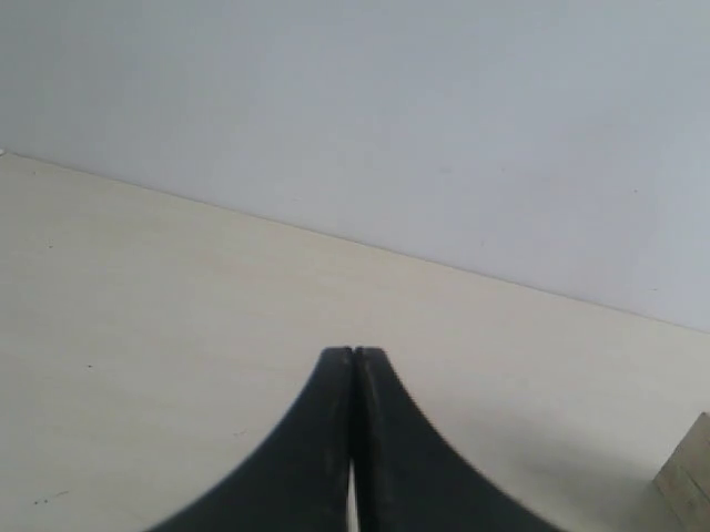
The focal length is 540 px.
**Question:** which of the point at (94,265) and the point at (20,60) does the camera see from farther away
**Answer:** Checking the point at (94,265) against the point at (20,60), the farther from the camera turns out to be the point at (20,60).

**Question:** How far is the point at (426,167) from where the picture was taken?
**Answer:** The point at (426,167) sits 66.8 cm from the camera.

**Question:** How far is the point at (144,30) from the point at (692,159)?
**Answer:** A straight line from the point at (144,30) to the point at (692,159) would be 64.5 cm long.

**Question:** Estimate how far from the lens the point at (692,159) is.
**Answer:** The depth of the point at (692,159) is 65.1 cm.

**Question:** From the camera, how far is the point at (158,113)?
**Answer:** The distance from the camera to the point at (158,113) is 64.9 cm.

